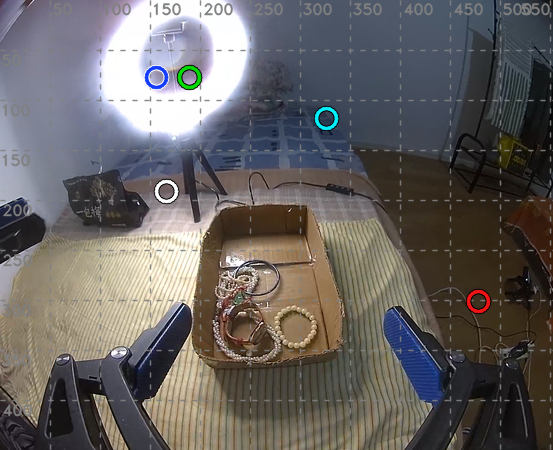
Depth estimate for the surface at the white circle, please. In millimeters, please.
Roughly 586 millimetres from the viewpoint.
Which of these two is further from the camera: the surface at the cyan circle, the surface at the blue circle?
It would be the surface at the cyan circle.
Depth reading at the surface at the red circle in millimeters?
Maybe 628 millimetres.
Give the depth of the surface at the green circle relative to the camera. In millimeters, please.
That's 344 millimetres.
